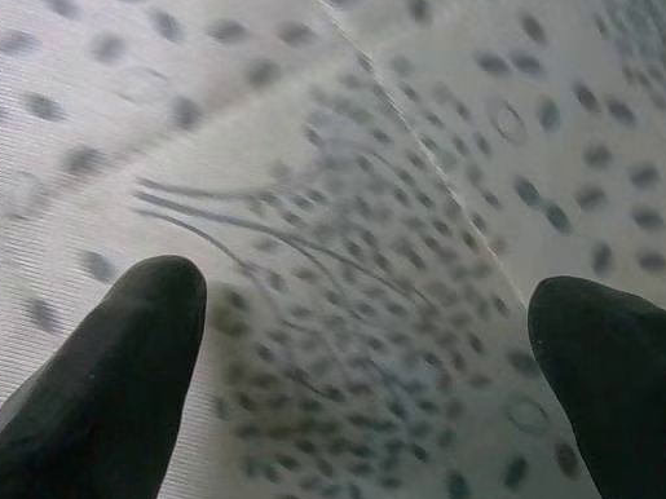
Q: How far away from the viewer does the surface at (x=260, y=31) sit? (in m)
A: About 0.131 m
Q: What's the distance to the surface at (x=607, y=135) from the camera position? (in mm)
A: About 136 mm
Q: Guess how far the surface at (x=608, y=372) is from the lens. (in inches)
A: About 3.0 in
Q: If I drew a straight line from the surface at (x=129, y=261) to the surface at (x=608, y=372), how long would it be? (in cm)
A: About 9.6 cm
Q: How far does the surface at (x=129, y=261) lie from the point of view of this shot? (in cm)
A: About 11.7 cm
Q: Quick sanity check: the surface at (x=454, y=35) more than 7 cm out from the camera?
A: Yes
